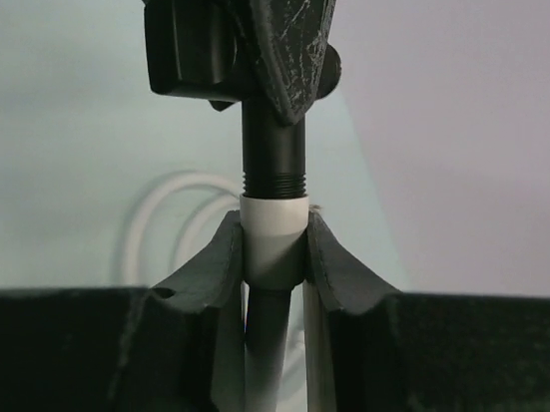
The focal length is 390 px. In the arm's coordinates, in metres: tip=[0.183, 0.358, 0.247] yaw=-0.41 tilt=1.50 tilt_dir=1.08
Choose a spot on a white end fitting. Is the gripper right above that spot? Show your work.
White end fitting: pixel (274, 222)
Where the gripper would land: (45, 313)
Gap right in the picture ≈ -0.020 m (measured in the arm's xy plane; from this camera angle, the point appears right of the landing spot)
Gap up in the picture ≈ -0.015 m (measured in the arm's xy plane; from this camera angle, the point appears above the landing spot)
Picture right, in the arm's axes = (cos(yaw), sin(yaw)) = (cos(-0.41), sin(-0.41)) = (0.917, -0.399)
Picture up, in the arm's axes = (-sin(yaw), cos(yaw)) = (0.399, 0.917)
Move = gap right * picture right + gap up * picture up = -0.020 * (0.917, -0.399) + (-0.015) * (0.399, 0.917) = (-0.024, -0.006) m
New position = tip + move = (0.183, 0.358) + (-0.024, -0.006) = (0.159, 0.352) m
Distance to move = sqrt((-0.024)^2 + (-0.006)^2) = 0.025 m
Lined up (within 0.02 m)? 0.025 >= 0.02, so no
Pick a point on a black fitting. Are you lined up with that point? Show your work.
Black fitting: pixel (274, 155)
Where the gripper would land: (45, 313)
Gap right in the picture ≈ -0.028 m (measured in the arm's xy plane; from this camera angle, the point appears right of the landing spot)
Gap up in the picture ≈ 0.002 m
Picture right, in the arm's axes = (cos(yaw), sin(yaw)) = (cos(-0.41), sin(-0.41)) = (0.917, -0.399)
Picture up, in the arm's axes = (-sin(yaw), cos(yaw)) = (0.399, 0.917)
Move = gap right * picture right + gap up * picture up = -0.028 * (0.917, -0.399) + 0.002 * (0.399, 0.917) = (-0.025, 0.013) m
New position = tip + move = (0.183, 0.358) + (-0.025, 0.013) = (0.158, 0.371) m
Distance to move = sqrt((-0.025)^2 + 0.013^2) = 0.028 m
Lined up (within 0.02 m)? 0.028 >= 0.02, so no
